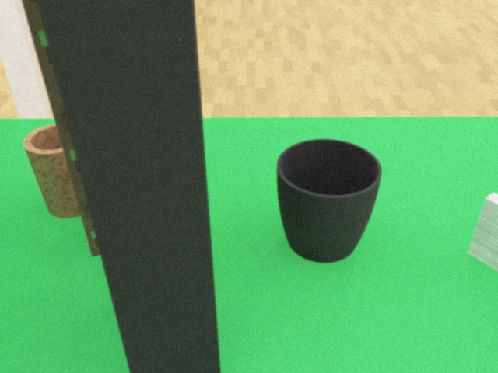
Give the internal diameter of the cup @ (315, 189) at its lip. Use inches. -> 2.5 inches
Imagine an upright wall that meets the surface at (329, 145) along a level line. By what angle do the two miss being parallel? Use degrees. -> 1 degree
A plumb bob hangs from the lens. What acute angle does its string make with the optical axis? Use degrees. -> 53 degrees
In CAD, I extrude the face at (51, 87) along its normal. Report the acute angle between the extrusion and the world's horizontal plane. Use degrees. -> 12 degrees
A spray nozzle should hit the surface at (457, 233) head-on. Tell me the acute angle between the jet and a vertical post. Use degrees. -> 0 degrees
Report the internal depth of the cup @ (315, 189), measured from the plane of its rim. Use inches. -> 2.3 inches
